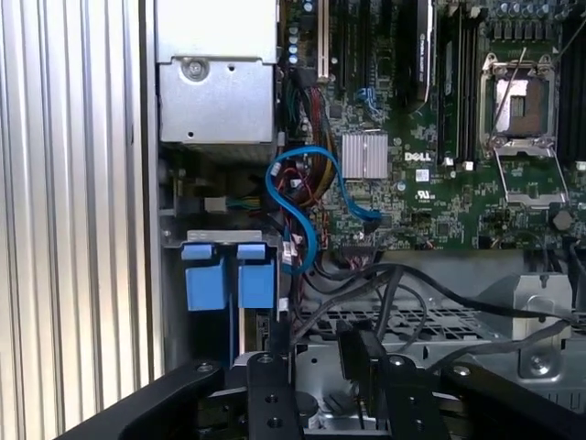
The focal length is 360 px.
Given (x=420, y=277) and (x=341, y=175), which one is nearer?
(x=341, y=175)

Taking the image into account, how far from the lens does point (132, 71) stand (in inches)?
13.83

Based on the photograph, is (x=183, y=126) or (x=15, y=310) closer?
(x=183, y=126)

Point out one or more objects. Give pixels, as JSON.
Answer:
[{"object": "blue cable", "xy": [302, 221]}]

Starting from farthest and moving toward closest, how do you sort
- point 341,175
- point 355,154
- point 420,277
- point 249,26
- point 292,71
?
point 420,277
point 355,154
point 341,175
point 292,71
point 249,26

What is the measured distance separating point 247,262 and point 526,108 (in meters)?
0.325

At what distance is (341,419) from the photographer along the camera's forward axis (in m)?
0.258

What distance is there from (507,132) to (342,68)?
176 millimetres

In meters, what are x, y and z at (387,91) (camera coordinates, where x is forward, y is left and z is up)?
(0.348, -0.092, 0.129)

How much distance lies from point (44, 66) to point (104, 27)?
0.069 meters

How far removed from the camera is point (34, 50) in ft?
1.125

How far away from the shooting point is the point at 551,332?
0.841 ft

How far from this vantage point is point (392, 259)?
37.0cm

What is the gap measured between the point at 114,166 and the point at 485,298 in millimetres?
370

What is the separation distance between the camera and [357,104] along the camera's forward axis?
0.347 m

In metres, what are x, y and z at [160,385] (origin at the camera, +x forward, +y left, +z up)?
(0.101, 0.037, -0.045)

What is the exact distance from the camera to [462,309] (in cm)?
36.1

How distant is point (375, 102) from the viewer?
34.7 centimetres
